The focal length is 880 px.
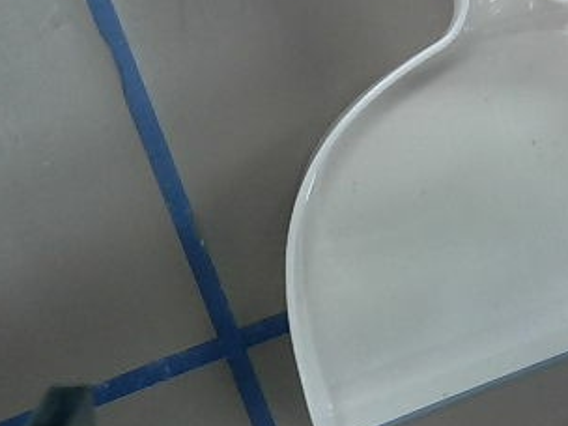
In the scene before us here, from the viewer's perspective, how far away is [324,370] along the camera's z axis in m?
0.398

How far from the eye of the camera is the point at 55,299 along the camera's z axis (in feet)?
1.257

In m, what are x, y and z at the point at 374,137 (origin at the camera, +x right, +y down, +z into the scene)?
(0.040, -0.033, 0.384)

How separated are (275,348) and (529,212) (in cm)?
13.1

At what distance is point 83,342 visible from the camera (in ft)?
1.272

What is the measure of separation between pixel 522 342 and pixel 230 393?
5.37 inches

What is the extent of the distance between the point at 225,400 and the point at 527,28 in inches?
8.38

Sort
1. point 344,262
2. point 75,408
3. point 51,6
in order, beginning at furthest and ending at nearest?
point 344,262, point 51,6, point 75,408

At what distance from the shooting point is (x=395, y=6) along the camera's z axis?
37.7 cm

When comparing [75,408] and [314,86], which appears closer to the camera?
[75,408]

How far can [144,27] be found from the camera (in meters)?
0.368

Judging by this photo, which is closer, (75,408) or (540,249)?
(75,408)

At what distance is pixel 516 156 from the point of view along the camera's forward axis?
391mm

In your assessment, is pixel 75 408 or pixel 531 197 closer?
pixel 75 408

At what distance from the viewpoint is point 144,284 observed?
38.6 cm

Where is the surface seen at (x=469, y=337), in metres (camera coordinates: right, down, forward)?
(0.085, 0.057, 0.403)

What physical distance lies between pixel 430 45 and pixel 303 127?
0.067 metres

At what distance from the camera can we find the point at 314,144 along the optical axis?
1.259 feet

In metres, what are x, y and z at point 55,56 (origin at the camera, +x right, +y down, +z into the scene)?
(-0.096, -0.066, 0.366)

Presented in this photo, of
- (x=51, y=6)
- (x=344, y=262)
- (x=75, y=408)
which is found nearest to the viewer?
(x=75, y=408)

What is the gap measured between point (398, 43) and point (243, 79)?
0.070 meters

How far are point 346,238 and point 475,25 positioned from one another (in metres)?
0.108

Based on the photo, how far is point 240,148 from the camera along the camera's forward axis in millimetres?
380
